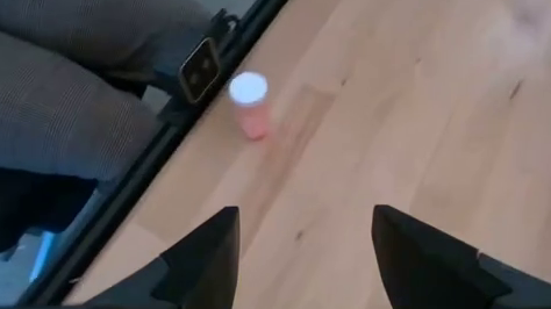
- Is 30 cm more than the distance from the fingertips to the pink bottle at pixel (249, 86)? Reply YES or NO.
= YES.
